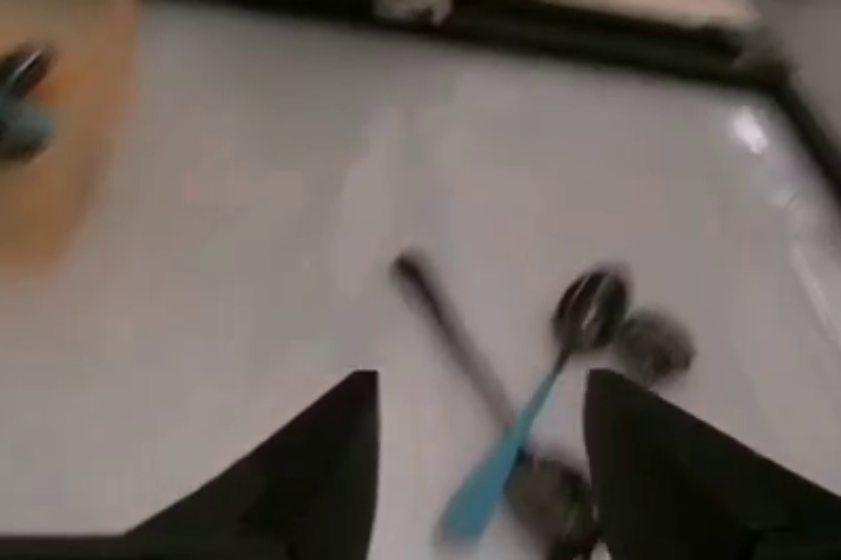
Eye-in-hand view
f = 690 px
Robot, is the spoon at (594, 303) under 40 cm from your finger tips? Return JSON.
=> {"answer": true}
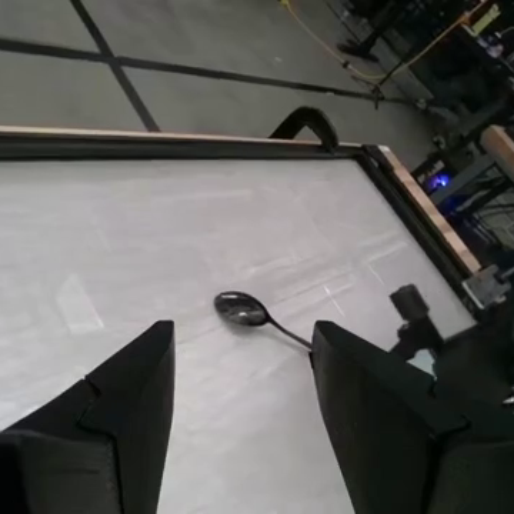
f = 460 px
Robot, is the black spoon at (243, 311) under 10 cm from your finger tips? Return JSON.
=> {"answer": false}
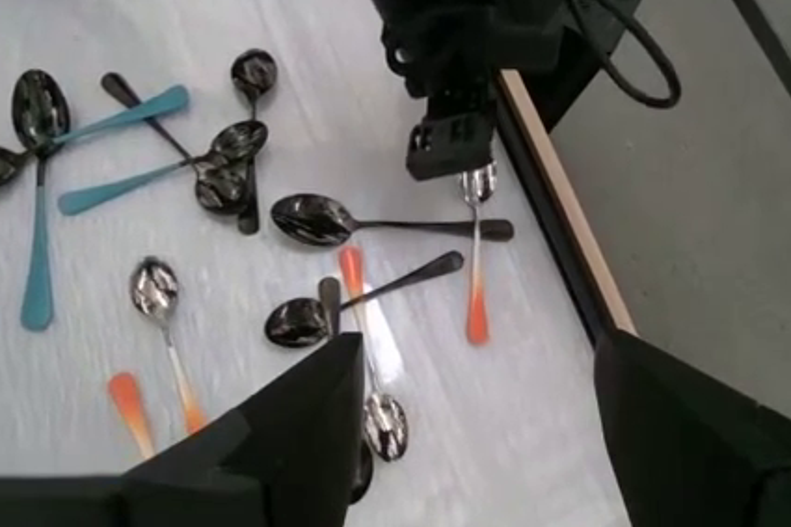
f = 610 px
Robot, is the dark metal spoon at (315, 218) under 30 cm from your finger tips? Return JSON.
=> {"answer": false}
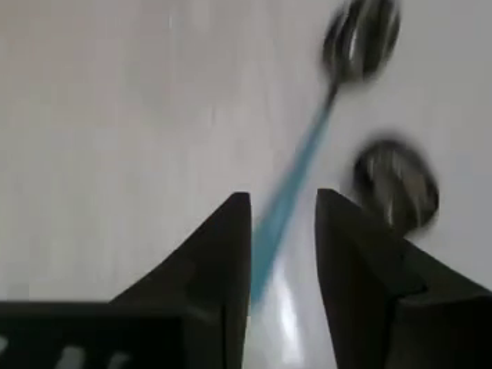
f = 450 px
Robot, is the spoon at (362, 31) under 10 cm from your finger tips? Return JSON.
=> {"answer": false}
